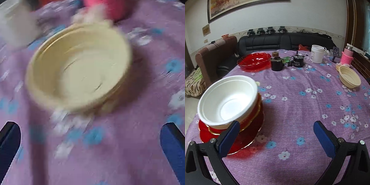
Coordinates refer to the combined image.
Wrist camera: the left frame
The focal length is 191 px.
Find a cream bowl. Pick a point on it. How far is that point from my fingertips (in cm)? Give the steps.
Where the fingertips would meet: pixel (91, 123), depth ≈ 12.9 cm
Cream bowl: pixel (78, 65), depth ≈ 30.2 cm
Forward = object depth − fingertip depth = 30.2 − 12.9 = 17.3 cm
Right of the fingertips ≈ -1.9 cm
Down from the fingertips ≈ -4.5 cm
Straight-line distance = √(forward² + right² + down²) = √(17.3² + (-1.9)² + (-4.5)²) = 18.0 cm
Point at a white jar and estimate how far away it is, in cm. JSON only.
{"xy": [14, 22], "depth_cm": 38.2}
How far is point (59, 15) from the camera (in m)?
0.482
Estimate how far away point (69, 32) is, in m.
0.297
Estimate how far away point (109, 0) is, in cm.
34.3
